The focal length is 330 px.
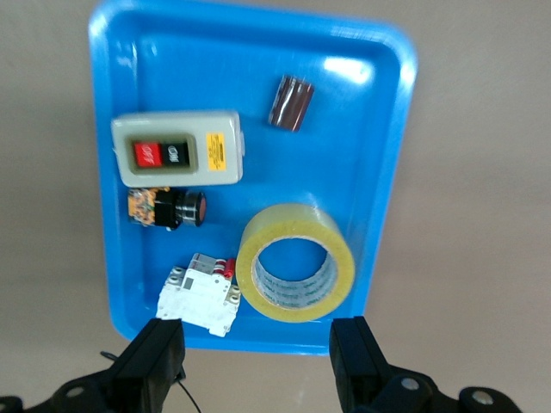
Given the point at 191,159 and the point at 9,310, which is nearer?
the point at 191,159

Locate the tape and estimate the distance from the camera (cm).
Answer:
[295,262], 36.0 cm

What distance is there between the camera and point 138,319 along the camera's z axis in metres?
0.355

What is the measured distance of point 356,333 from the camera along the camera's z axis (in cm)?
12.5

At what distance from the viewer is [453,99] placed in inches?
12.01

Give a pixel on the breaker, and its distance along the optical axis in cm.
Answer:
(201, 296), 33.1 cm

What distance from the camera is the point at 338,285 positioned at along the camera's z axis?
1.045ft

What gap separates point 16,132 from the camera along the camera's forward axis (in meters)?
0.305

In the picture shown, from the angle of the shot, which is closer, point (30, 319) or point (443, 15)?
point (443, 15)

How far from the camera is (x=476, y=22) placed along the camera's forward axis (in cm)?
28.4

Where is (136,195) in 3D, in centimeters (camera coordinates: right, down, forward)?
(-12.9, -1.3, 30.2)

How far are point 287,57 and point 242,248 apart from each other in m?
0.172

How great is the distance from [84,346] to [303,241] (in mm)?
287

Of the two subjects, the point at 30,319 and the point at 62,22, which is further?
the point at 30,319

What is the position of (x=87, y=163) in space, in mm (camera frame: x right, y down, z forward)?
(-182, -45, 316)

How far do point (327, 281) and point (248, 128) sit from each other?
0.168m

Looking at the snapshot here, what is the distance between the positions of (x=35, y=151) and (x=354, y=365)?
13.44 inches

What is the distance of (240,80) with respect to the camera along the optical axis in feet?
0.965

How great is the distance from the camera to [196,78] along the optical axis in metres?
0.293
